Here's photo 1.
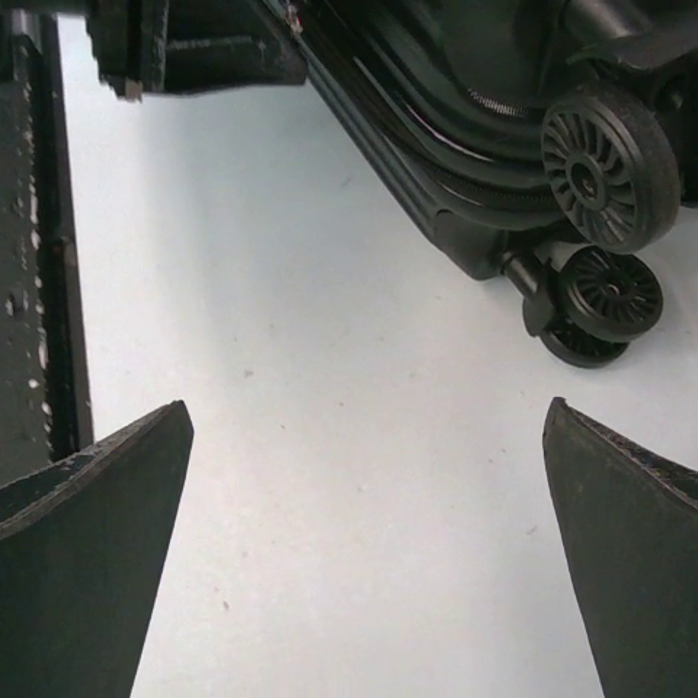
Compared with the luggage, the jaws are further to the left in the image.
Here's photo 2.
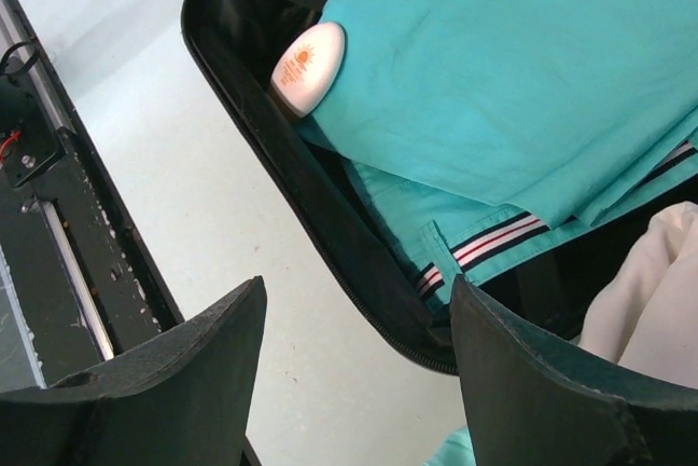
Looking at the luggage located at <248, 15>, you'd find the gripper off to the right in this shot.
